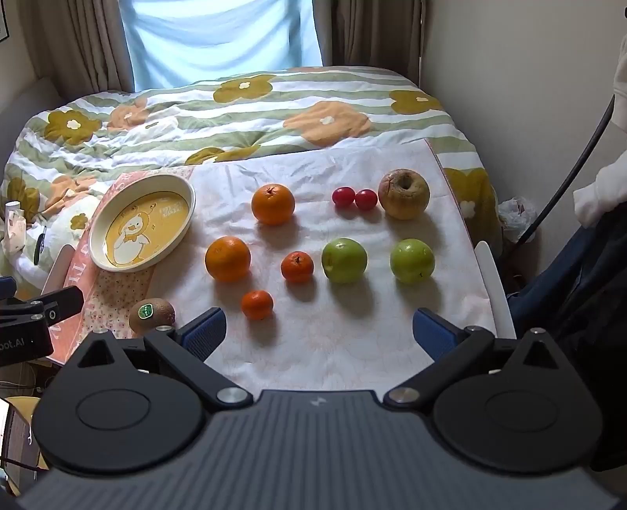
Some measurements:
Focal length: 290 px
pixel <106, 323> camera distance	0.314 m
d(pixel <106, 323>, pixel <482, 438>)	0.429 m
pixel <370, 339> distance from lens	0.305 m
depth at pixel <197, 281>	0.355 m
